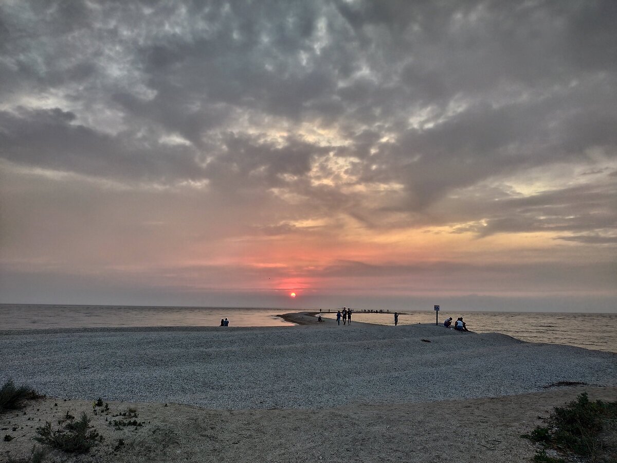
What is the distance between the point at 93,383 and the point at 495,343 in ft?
117

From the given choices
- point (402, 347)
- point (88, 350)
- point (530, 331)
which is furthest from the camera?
point (530, 331)

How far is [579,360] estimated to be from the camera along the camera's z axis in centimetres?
2684

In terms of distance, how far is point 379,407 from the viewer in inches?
572

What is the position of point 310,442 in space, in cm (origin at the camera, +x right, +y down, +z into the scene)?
(7, 613, 1062)

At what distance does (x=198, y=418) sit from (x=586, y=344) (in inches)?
2088

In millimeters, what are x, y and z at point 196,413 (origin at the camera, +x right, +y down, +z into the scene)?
(-3857, 6269, 12594)

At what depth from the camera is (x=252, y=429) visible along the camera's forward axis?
38.3ft

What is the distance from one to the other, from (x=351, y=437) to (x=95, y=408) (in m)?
8.29

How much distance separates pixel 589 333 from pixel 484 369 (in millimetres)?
59298

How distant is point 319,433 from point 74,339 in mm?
27918

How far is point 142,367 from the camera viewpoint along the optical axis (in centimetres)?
2177

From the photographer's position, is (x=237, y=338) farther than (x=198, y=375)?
Yes

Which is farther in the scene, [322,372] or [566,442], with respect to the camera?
[322,372]

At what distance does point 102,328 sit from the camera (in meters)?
43.8

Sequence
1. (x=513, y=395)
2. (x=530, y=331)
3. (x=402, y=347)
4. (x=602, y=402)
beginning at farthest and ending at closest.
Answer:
(x=530, y=331)
(x=402, y=347)
(x=513, y=395)
(x=602, y=402)

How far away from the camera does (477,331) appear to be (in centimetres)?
6291

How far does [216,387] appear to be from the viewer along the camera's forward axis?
1803 centimetres

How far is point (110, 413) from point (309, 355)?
17.0m

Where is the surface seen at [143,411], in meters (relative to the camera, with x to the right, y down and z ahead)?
(-5.50, 6.00, 12.16)

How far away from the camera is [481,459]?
364 inches

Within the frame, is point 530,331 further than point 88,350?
Yes

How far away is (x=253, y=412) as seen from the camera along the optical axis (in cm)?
1372
